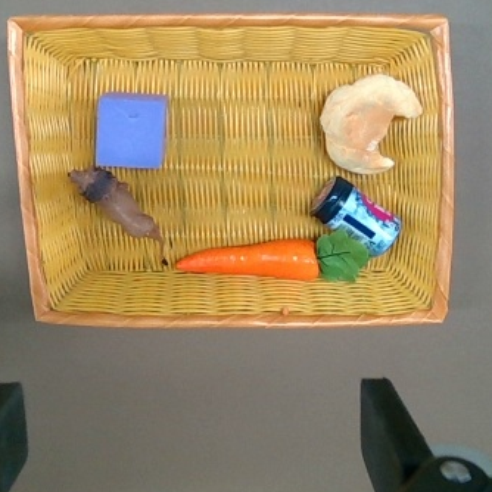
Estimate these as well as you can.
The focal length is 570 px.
the basket range from camera: 55.9 cm
the basket width estimate: 39.2 cm
